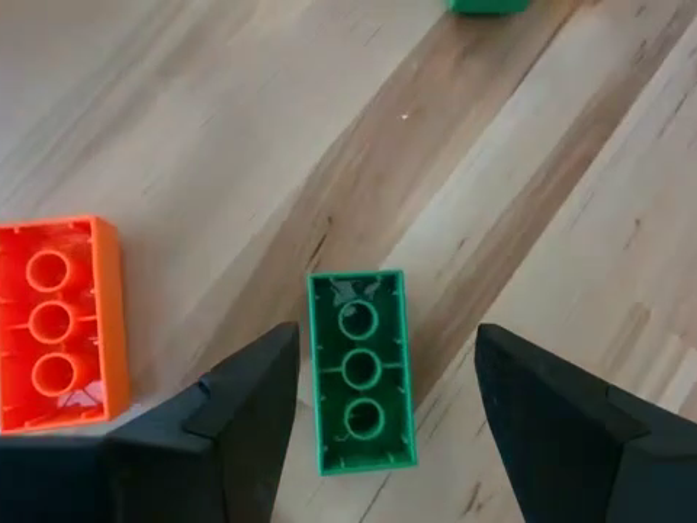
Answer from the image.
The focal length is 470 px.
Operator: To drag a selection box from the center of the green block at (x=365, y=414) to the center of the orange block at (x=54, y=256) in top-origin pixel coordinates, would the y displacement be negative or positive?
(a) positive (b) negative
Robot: (b) negative
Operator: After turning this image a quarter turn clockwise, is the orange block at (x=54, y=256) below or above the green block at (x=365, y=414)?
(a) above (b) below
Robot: (a) above
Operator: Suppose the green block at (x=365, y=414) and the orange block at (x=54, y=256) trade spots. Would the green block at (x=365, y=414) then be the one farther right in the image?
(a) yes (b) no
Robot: (b) no
